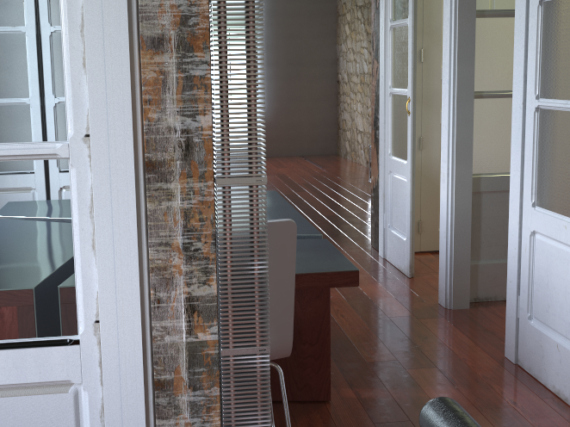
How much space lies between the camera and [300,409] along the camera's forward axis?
3048 mm

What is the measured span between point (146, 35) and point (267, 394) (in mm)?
861

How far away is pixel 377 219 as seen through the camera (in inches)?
219

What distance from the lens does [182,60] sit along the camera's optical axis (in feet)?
5.38

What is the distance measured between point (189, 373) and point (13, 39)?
848mm

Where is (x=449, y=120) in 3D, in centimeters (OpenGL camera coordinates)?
(87, 49, -409)

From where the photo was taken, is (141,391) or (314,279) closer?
(141,391)

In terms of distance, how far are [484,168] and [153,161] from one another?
9.66ft

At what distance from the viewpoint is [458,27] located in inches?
157

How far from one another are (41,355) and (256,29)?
0.88 meters

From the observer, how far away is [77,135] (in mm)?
1652

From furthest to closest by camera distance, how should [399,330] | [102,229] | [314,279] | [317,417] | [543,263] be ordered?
[399,330]
[543,263]
[317,417]
[314,279]
[102,229]

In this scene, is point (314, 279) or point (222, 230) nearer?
point (222, 230)

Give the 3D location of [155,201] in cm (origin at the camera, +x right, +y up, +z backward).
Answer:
(-29, 3, -169)

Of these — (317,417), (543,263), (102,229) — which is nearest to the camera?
(102,229)

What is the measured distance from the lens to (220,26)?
5.31 ft

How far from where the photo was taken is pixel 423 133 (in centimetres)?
536

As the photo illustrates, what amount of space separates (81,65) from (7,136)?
0.23m

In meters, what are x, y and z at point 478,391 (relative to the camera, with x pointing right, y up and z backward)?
(0.79, -0.73, -3.22)

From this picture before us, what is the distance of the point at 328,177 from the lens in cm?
928

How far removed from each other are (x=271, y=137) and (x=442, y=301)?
7.45 meters

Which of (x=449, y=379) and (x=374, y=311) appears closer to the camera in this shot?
(x=449, y=379)

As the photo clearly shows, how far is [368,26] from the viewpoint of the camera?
9692 millimetres
